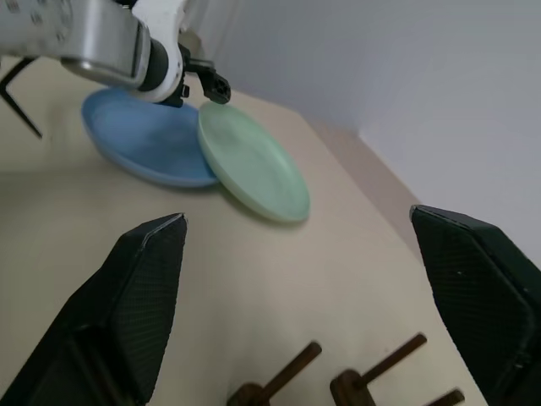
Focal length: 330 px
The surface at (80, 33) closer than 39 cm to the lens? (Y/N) Y.
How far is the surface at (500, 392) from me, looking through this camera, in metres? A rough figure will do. 0.07 m.
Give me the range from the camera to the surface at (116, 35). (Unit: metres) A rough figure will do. 0.23 m.
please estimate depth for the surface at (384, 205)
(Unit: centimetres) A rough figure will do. 61 cm.
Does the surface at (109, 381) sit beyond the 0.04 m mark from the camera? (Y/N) Y.
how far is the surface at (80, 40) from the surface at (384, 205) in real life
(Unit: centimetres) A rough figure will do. 53 cm.
